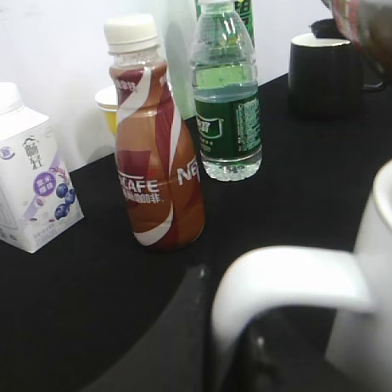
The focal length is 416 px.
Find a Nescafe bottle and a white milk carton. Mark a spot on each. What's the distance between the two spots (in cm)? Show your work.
Nescafe bottle: pixel (154, 157), depth ~ 27.3 cm
White milk carton: pixel (16, 178), depth ~ 30.7 cm
Difference in the image plane ~ 10.6 cm
Depth difference = 30.7 - 27.3 = 3.4 cm
Distance = sqrt(difference in the image plane**2 + depth difference**2) = sqrt(10.6**2 + 3.4**2) = 11.1 cm
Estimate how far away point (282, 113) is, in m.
0.53
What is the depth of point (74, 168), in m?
0.46
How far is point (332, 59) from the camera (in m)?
0.47
